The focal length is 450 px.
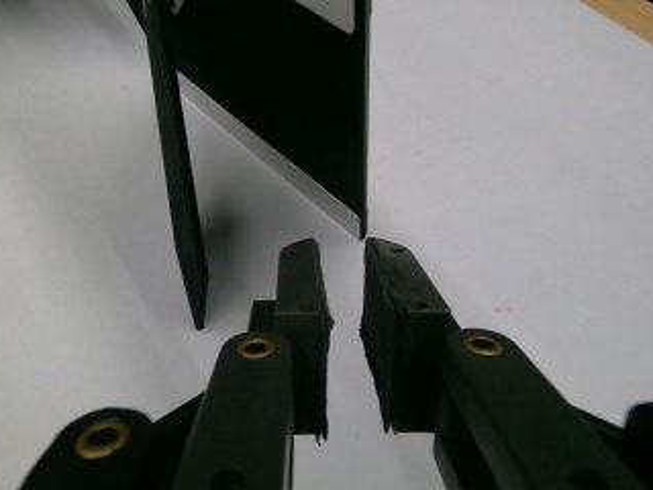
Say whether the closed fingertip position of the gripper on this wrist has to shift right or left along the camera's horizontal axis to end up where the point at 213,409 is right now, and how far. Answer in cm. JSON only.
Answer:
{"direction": "left", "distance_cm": 1.8}

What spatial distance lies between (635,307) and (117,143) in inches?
11.22

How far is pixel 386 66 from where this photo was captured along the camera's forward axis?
0.301 meters

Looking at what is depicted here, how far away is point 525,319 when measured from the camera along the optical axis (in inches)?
8.47

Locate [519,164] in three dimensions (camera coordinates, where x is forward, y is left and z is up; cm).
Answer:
(26.6, -11.3, 4.7)

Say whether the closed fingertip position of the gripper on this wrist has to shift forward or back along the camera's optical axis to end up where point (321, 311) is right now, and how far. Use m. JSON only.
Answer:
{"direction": "back", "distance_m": 0.035}

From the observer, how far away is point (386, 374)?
8.4 cm

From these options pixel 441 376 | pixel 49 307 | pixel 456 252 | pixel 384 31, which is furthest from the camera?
pixel 384 31

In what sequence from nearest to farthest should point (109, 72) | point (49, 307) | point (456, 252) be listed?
point (49, 307)
point (456, 252)
point (109, 72)

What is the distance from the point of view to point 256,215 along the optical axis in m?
0.228

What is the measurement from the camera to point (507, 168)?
264 mm

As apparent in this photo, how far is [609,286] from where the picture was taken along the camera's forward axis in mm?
230

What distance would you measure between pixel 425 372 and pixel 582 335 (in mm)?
172

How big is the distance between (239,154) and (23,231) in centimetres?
11.7

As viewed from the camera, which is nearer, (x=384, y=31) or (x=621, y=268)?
(x=621, y=268)

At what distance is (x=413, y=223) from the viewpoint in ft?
0.776

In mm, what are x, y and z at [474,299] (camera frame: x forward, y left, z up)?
(218, -71, -26)

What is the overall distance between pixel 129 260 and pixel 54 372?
0.191 ft

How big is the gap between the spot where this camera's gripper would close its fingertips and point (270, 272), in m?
0.105

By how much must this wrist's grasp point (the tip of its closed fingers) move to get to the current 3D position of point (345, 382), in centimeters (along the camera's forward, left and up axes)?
(7.7, -0.5, -5.2)

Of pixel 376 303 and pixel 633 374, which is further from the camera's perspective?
pixel 633 374

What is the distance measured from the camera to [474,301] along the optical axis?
8.55 inches

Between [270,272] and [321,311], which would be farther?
[270,272]

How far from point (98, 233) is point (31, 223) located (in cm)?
3.5

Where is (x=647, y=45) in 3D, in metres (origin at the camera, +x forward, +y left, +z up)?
(0.343, -0.240, 0.149)

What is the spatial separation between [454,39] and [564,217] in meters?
0.156

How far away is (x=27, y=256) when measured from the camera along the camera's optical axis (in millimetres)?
204
